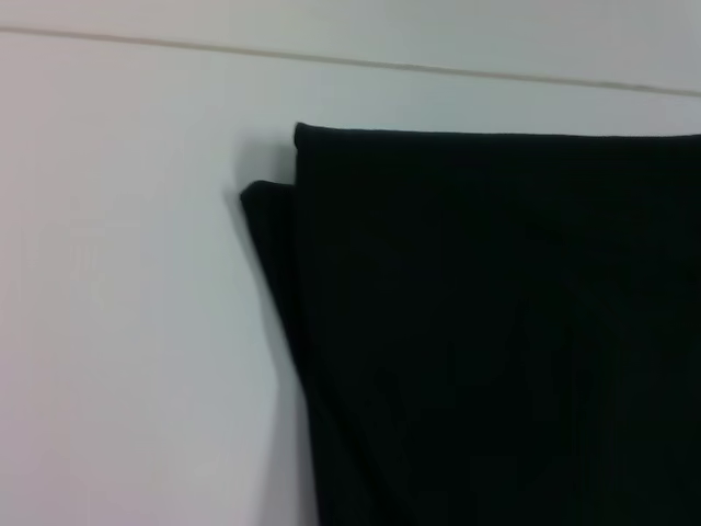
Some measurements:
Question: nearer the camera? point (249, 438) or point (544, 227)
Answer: point (249, 438)

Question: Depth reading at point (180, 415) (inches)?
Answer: 8

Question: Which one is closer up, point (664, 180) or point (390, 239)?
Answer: point (390, 239)

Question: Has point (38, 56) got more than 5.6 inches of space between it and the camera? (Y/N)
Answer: Y

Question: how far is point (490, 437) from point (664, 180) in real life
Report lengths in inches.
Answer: 8

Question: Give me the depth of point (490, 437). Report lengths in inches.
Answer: 10

